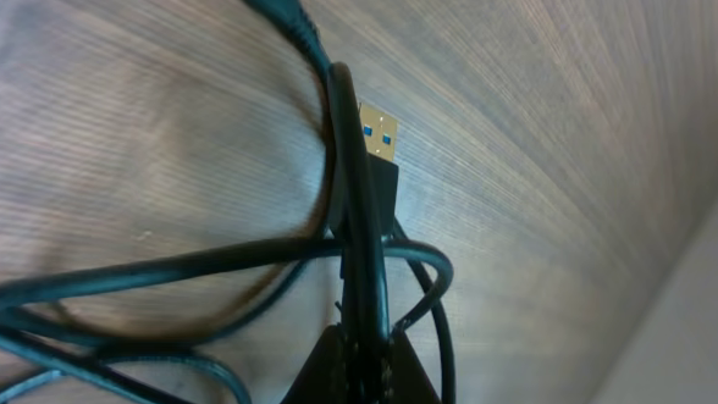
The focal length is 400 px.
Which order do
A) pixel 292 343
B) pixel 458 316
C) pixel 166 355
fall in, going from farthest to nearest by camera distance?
pixel 458 316 → pixel 292 343 → pixel 166 355

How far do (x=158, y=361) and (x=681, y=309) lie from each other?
90.3 centimetres

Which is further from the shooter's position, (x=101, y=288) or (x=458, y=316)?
(x=458, y=316)

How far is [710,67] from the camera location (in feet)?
1.362

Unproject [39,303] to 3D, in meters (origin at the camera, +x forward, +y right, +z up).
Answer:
(0.120, -0.097, -0.031)

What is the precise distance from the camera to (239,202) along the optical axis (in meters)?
0.148

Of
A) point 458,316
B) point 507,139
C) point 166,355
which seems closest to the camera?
point 166,355

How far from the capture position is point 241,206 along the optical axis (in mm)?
149

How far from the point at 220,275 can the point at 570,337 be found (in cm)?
49.6

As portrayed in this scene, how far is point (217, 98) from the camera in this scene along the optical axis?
0.129m

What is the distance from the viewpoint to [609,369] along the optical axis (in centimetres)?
76.4

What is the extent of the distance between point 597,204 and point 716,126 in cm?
32.1

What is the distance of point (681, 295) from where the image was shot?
0.729 m

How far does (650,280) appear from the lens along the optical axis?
658 mm

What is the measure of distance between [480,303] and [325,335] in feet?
0.800

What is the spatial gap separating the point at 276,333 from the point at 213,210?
0.074m

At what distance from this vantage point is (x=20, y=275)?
11.6 cm

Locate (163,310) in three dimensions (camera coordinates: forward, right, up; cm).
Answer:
(14.6, -7.2, -4.0)

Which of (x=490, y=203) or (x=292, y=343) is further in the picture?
(x=490, y=203)

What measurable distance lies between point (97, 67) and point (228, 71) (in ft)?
0.118

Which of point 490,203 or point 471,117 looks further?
point 490,203

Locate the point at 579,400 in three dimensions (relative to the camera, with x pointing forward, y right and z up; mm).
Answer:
(708, 404, -365)

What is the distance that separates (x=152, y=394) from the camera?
151 mm
